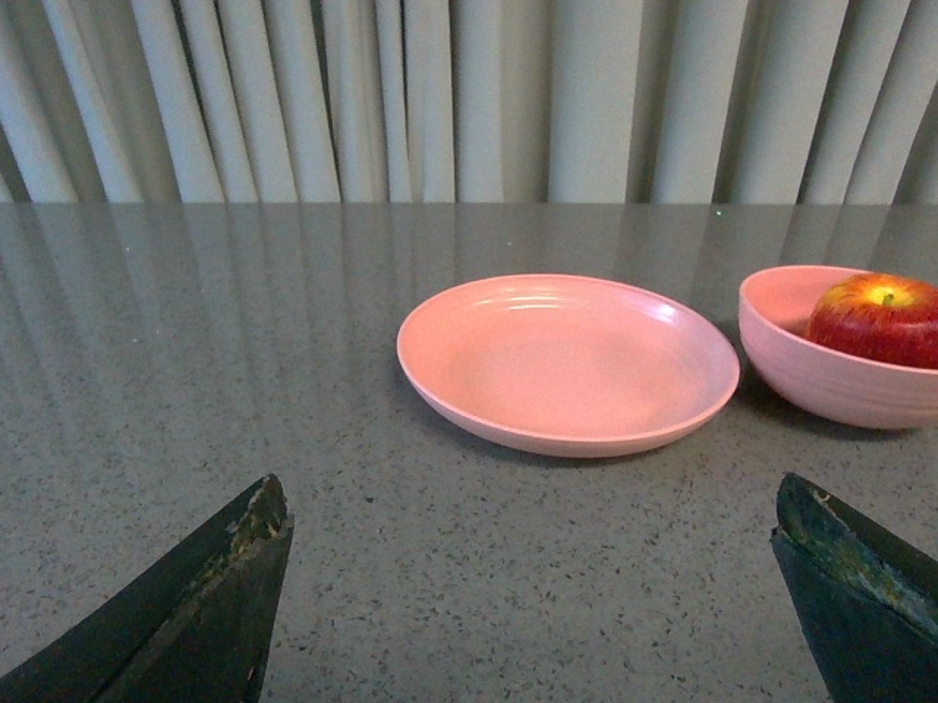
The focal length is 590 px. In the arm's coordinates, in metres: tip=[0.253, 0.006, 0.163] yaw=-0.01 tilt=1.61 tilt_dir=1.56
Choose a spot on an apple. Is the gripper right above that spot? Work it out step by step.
Apple: pixel (878, 320)
Where the gripper would land: below the picture
Error right in the picture ≈ 0.205 m
Error up in the picture ≈ 0.193 m
Picture right, in the arm's axes = (cos(yaw), sin(yaw)) = (cos(-0.01), sin(-0.01)) = (1.000, -0.010)
Picture up, in the arm's axes = (-sin(yaw), cos(yaw)) = (0.010, 1.000)
Move = error right × picture right + error up × picture up = 0.205 × (1.000, -0.010) + 0.193 × (0.010, 1.000) = (0.207, 0.191) m
Goal = tip + move = (0.253, 0.006) + (0.207, 0.191) = (0.460, 0.197) m
Length of the move = √(0.207² + 0.191²) = 0.282 m
Lined up (within 0.02 m)? 0.282 ≥ 0.02, so no
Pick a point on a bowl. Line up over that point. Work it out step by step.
Bowl: pixel (821, 382)
Where the gripper would land: below the picture
Error right in the picture ≈ 0.164 m
Error up in the picture ≈ 0.162 m
Picture right, in the arm's axes = (cos(yaw), sin(yaw)) = (cos(-0.01), sin(-0.01)) = (1.000, -0.010)
Picture up, in the arm's axes = (-sin(yaw), cos(yaw)) = (0.010, 1.000)
Move = error right × picture right + error up × picture up = 0.164 × (1.000, -0.010) + 0.162 × (0.010, 1.000) = (0.166, 0.160) m
Goal = tip + move = (0.253, 0.006) + (0.166, 0.160) = (0.419, 0.166) m
Length of the move = √(0.166² + 0.160²) = 0.231 m
Already lined up (within 0.02 m)? 0.231 ≥ 0.02, so no
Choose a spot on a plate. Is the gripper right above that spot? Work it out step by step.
Plate: pixel (569, 365)
Where the gripper would land: below the picture
Error right in the picture ≈ 0.058 m
Error up in the picture ≈ 0.240 m
Picture right, in the arm's axes = (cos(yaw), sin(yaw)) = (cos(-0.01), sin(-0.01)) = (1.000, -0.010)
Picture up, in the arm's axes = (-sin(yaw), cos(yaw)) = (0.010, 1.000)
Move = error right × picture right + error up × picture up = 0.058 × (1.000, -0.010) + 0.240 × (0.010, 1.000) = (0.060, 0.239) m
Goal = tip + move = (0.253, 0.006) + (0.060, 0.239) = (0.313, 0.245) m
Length of the move = √(0.060² + 0.239²) = 0.246 m
Lined up (within 0.02 m)? 0.246 ≥ 0.02, so no
